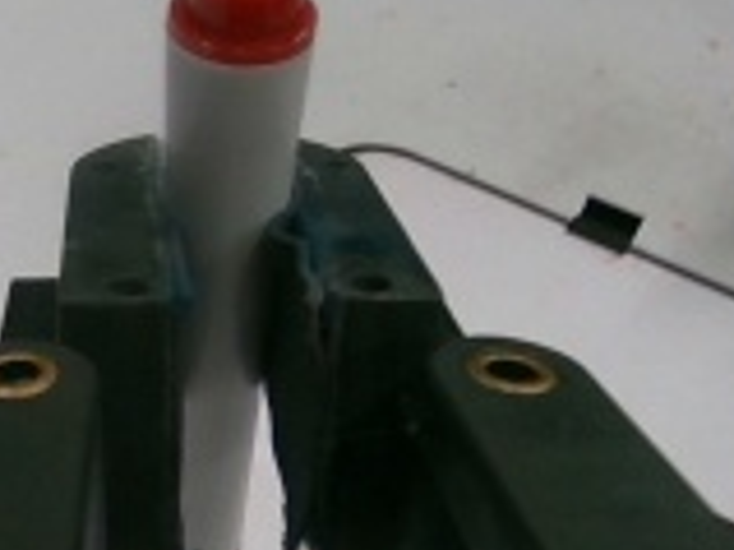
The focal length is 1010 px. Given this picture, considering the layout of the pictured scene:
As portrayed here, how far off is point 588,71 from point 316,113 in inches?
5.03

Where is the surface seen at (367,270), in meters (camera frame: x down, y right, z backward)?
(0.000, 0.000, -0.089)

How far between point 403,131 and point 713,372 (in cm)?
11.8

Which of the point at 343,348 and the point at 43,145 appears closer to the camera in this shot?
the point at 343,348

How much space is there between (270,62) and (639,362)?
181 millimetres

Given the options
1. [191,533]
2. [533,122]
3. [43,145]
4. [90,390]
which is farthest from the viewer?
[533,122]

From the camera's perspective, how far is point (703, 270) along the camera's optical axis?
30.1 cm

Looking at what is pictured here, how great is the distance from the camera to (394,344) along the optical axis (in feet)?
0.282

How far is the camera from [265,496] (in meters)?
0.185

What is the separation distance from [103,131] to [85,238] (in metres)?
0.200

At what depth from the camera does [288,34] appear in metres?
0.088

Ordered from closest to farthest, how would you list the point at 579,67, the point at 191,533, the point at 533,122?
the point at 191,533 < the point at 533,122 < the point at 579,67

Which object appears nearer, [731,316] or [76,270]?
[76,270]

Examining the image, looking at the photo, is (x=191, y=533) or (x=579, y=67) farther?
(x=579, y=67)

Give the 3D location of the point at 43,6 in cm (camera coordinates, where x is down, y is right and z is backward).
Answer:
(-9.4, -11.2, -33.6)

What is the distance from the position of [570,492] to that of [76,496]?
0.032m

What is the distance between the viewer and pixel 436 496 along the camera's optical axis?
8.4 cm

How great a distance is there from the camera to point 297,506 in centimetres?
9.4

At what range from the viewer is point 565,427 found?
0.075 meters

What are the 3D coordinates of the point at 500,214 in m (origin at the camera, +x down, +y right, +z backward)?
(-0.016, 0.035, -0.291)

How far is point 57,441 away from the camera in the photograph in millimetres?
66

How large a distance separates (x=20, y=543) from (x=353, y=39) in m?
0.334

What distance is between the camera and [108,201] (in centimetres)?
9.7
